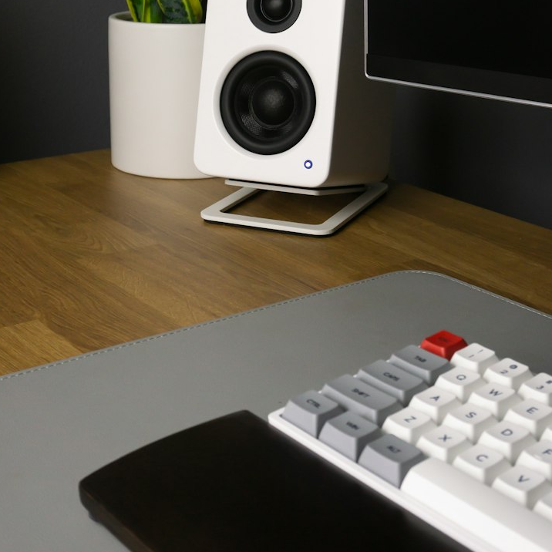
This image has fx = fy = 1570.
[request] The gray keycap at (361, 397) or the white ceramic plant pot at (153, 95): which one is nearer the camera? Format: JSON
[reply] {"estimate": "gray keycap"}
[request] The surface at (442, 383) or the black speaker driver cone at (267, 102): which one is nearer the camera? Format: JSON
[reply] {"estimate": "surface at (442, 383)"}
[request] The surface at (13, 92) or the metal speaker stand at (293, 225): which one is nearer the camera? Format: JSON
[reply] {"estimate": "metal speaker stand at (293, 225)"}
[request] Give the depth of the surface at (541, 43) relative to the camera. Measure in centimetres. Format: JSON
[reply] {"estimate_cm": 89.8}
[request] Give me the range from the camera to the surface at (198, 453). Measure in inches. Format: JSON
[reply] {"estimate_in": 30.2}
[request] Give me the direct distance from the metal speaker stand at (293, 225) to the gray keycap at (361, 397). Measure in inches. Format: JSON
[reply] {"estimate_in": 12.2}
